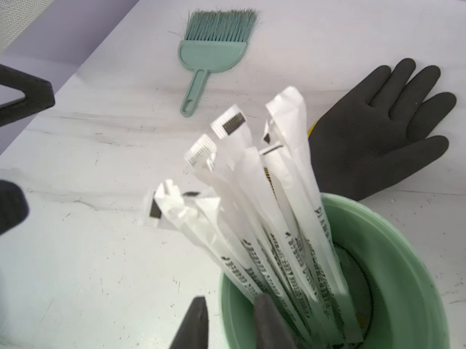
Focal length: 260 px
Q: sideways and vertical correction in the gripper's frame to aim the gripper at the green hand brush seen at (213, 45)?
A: left: 27 millimetres; up: 57 millimetres
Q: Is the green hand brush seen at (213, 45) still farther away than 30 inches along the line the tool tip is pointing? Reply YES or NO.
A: NO
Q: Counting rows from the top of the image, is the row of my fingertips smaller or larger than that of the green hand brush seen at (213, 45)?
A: larger
